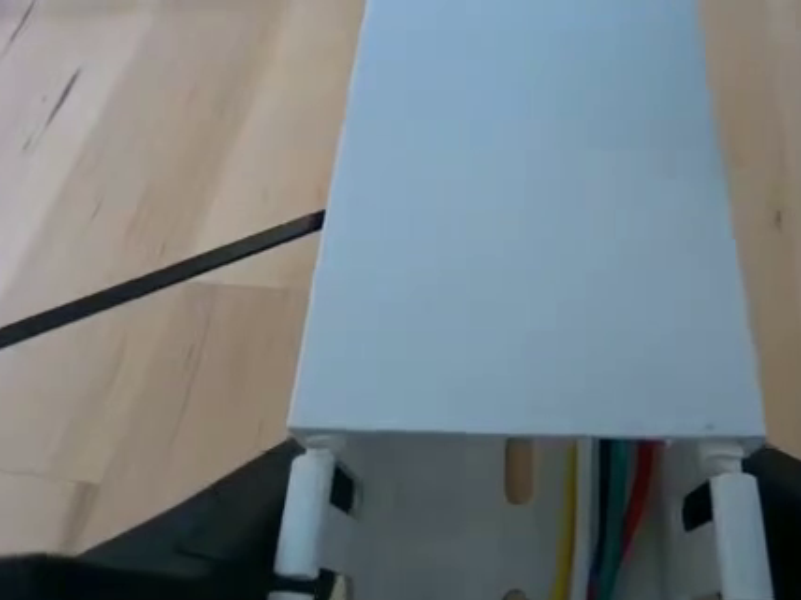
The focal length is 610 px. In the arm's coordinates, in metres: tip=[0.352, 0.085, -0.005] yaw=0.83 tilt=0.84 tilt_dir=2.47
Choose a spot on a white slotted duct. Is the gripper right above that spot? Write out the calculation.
White slotted duct: pixel (436, 557)
Where the gripper would land: (527, 448)
Error right in the image ≈ -0.017 m
Error up in the image ≈ -0.017 m
Image right, in the arm's axes = (cos(yaw), sin(yaw)) = (cos(0.83), sin(0.83)) = (0.675, 0.738)
Image up, in the arm's axes = (-sin(yaw), cos(yaw)) = (-0.738, 0.675)
Move = error right · image right + error up · image up = -0.017 · (0.675, 0.738) + (-0.017) · (-0.738, 0.675) = (0.001, -0.024) m
New position = tip + move = (0.352, 0.085) + (0.001, -0.024) = (0.353, 0.061) m
Length of the move = √(0.001² + (-0.024)²) = 0.024 m
Lined up (within 0.02 m)? 0.024 ≥ 0.02, so no
